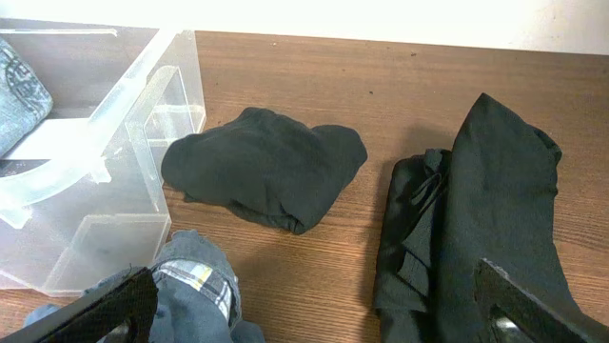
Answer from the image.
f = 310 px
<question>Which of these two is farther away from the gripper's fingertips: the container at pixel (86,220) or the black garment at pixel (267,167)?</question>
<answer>the black garment</answer>
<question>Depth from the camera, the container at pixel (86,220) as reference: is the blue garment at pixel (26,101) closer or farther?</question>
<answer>farther</answer>
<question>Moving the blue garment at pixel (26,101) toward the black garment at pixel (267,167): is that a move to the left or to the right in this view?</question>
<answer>right</answer>
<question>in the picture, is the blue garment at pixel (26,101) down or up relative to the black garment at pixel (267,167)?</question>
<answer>up</answer>
